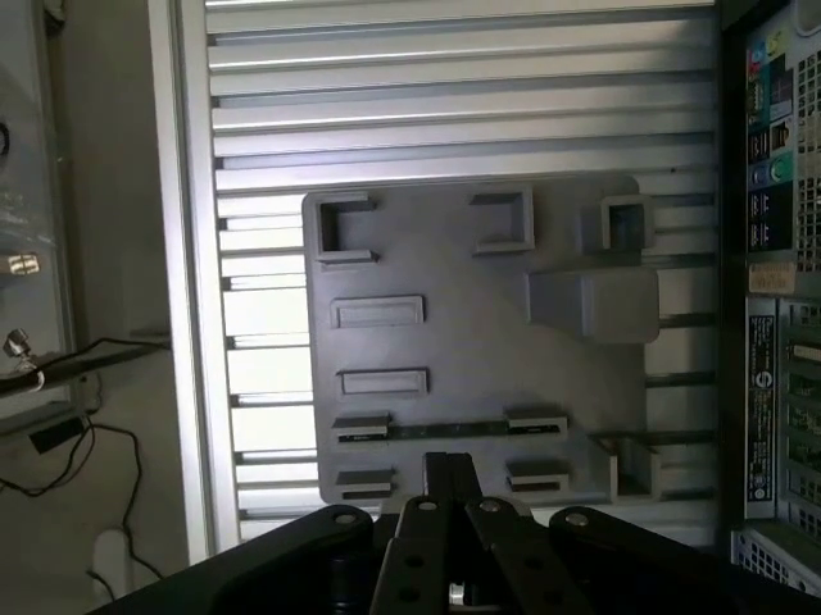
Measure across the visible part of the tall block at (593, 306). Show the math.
Real size ≈ 2.7 cm
Edge pixels: (593, 269), (593, 341)
Size in pixels = 341 - 269 = 72 px
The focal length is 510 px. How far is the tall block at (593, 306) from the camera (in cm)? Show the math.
Depth = focal length * real size / size in pixels = 510 * 2.7 / 72 = 19.1 cm
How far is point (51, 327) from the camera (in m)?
1.080
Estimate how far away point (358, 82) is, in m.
0.330
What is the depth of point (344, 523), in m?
0.099
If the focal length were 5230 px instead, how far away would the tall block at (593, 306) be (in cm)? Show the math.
Depth = focal length * real size / size in pixels = 5230 * 2.7 / 72 = 196.1 cm
